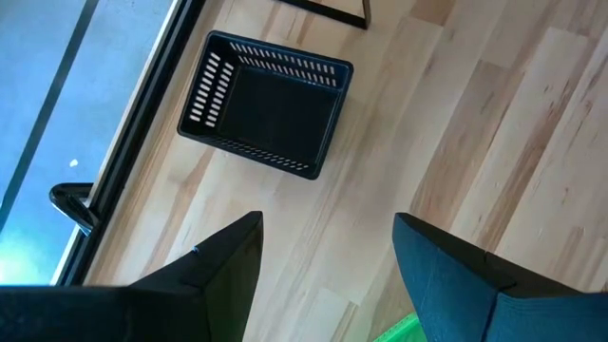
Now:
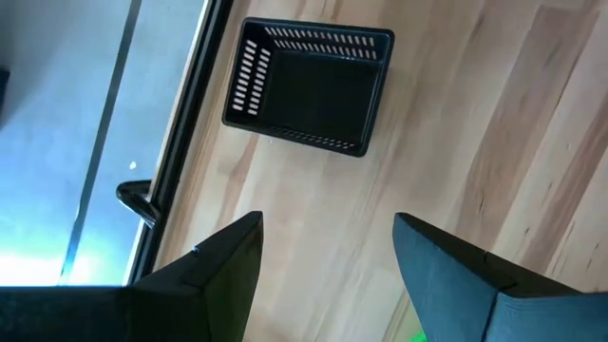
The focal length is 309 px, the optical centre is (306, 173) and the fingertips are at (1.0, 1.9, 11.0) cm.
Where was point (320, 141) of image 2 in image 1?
[275, 161]
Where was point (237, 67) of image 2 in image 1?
[197, 78]
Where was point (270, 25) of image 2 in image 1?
[235, 41]
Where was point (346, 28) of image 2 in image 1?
[309, 54]
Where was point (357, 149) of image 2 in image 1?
[310, 172]
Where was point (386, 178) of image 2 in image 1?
[336, 200]
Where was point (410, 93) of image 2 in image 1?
[364, 123]
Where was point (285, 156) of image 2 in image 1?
[239, 171]
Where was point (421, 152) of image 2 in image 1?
[370, 178]
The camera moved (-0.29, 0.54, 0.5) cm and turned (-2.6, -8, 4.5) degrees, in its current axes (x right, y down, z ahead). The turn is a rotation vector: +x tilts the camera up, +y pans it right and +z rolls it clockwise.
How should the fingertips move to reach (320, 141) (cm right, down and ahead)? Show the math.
Match in image 1: (275, 161)
Lens distortion: small
Corrected for the turn = (275, 161) rotated by (2.6, 8, -4.5) degrees = (317, 148)
Disparity in y = 148 - 141 = 7 px, too small to triangulate
Depth by eye ≈ 29.9 cm
Right of the camera = (x - centre x) * depth / focal length = (320 - 306) * 29.9 / 309 = 1.4 cm
Down from the camera = (y - centre y) * depth / focal length = (141 - 173) * 29.9 / 309 = -3.1 cm
Offset = (right, down, depth) - fingertips = (1.4, -3.1, 29.9) - (1.0, 1.9, 11.0) = (0.4, -5.0, 18.9) cm
If I closed now, would that point be between the fingertips? no
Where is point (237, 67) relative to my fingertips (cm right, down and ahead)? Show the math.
Match in image 1: (197, 78)
Lens distortion: small
Corrected for the turn = (197, 78) rotated by (2.6, 8, -4.5) degrees = (235, 74)
Disparity in y = 74 - 67 = 7 px, too small to triangulate
Depth by eye ≈ 32.2 cm
Right of the camera = (x - centre x) * depth / focal length = (237 - 306) * 32.2 / 309 = -7.2 cm
Down from the camera = (y - centre y) * depth / focal length = (67 - 173) * 32.2 / 309 = -11.0 cm
Offset = (right, down, depth) - fingertips = (-7.2, -11.0, 32.2) - (1.0, 1.9, 11.0) = (-8.2, -12.9, 21.2) cm
If I closed now, would that point be between the fingertips? no
